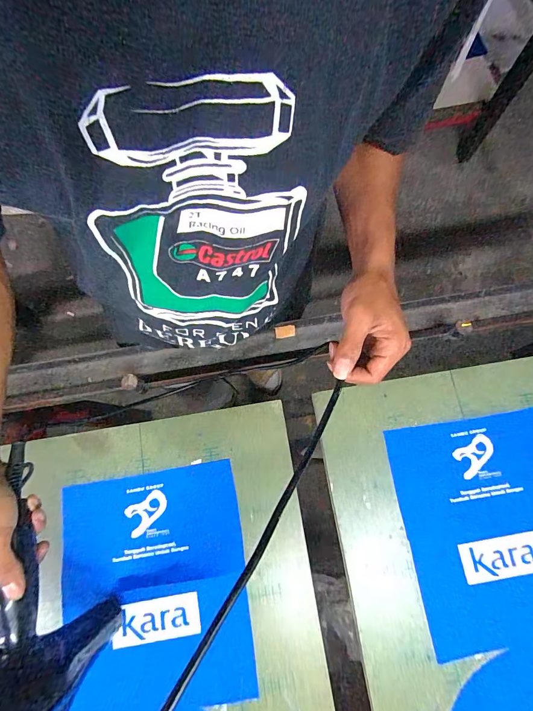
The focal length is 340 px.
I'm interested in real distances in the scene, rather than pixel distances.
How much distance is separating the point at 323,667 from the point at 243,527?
20.7 centimetres

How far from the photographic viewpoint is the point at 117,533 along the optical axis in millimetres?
504

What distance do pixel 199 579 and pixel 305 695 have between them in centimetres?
20.3

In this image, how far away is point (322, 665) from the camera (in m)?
0.468

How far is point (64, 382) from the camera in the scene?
558 millimetres

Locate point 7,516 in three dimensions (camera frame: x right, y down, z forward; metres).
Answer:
(-0.237, 0.147, 0.316)

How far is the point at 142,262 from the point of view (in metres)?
0.310

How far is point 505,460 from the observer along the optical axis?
521 millimetres

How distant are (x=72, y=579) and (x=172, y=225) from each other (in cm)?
51.5

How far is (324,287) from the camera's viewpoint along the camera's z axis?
0.546 meters

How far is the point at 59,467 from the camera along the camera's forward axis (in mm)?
519

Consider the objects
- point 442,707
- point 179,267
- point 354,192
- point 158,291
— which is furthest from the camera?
point 442,707

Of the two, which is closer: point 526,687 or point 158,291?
point 158,291

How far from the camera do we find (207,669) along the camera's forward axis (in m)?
0.466

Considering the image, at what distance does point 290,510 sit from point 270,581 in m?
0.098

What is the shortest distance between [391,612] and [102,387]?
0.541 metres

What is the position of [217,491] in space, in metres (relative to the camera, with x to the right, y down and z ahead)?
(-0.073, 0.204, 0.516)

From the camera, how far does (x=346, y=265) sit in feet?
1.743

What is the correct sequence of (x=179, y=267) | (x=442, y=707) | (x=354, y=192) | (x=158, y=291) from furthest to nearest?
(x=442, y=707)
(x=354, y=192)
(x=158, y=291)
(x=179, y=267)

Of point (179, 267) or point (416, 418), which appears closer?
point (179, 267)

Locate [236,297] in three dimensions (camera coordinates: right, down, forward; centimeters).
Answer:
(-3.0, -5.7, 33.7)

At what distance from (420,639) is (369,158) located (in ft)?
2.027

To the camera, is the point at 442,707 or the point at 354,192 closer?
the point at 354,192
